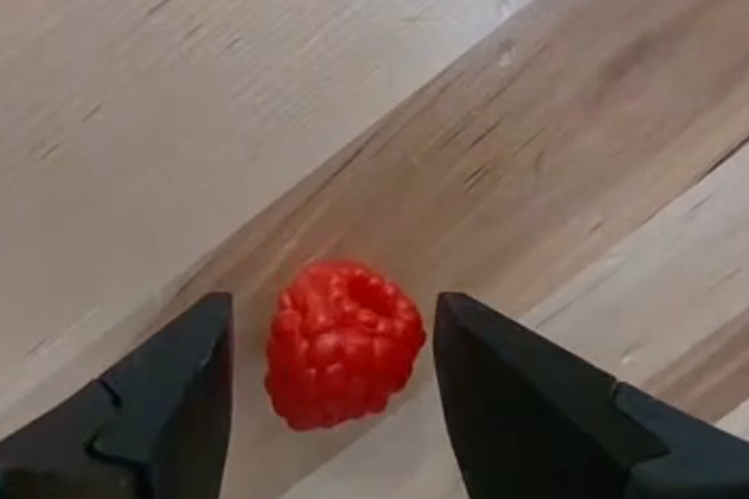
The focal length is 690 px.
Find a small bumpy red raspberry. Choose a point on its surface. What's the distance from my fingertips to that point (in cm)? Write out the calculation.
Where the fingertips would meet: pixel (348, 329), depth ≈ 11.0 cm
Small bumpy red raspberry: pixel (342, 344), depth ≈ 10.4 cm
Ahead = object depth − fingertip depth = 10.4 − 11.0 = -0.6 cm
Right of the fingertips ≈ -0.1 cm
Down from the fingertips ≈ 0.1 cm
Total distance = √(ahead² + right² + down²) = √((-0.6)² + (-0.1)² + 0.1²) = 0.6 cm
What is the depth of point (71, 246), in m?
0.115
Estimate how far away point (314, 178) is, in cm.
11.6
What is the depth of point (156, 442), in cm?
6.2
